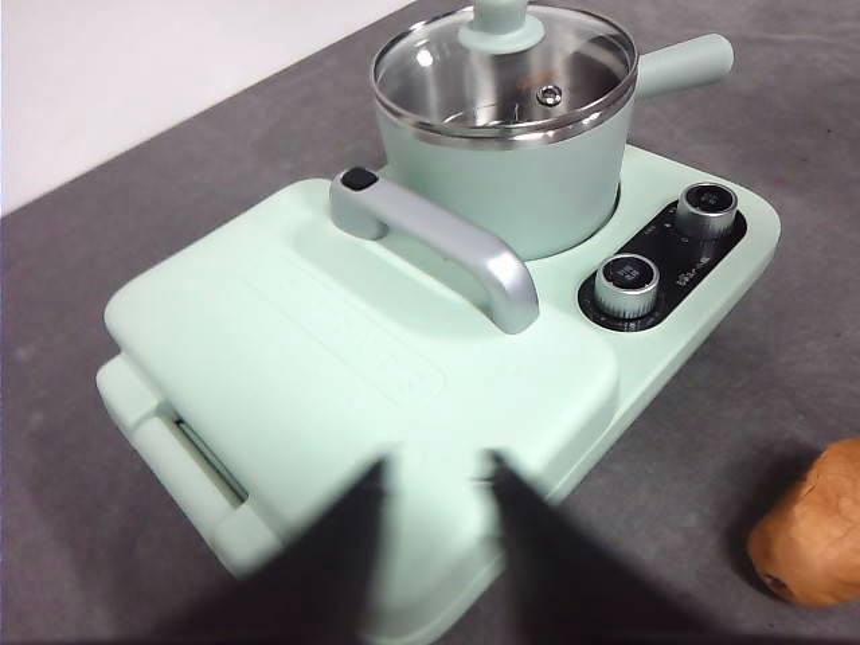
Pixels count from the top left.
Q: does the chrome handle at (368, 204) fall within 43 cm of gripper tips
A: yes
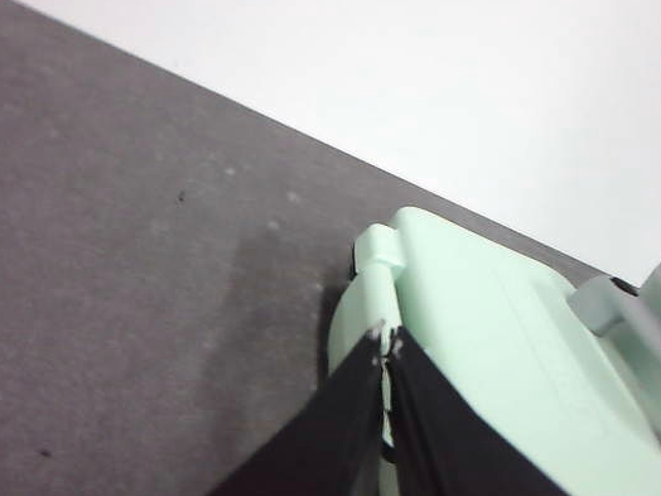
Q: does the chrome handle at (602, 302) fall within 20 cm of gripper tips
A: no
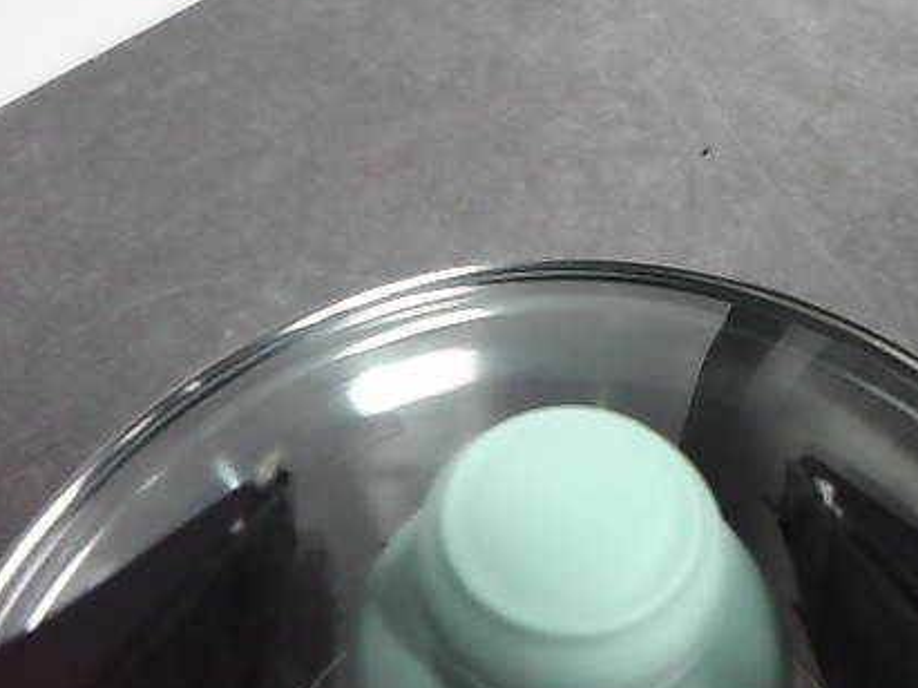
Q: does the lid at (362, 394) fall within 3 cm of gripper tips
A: no
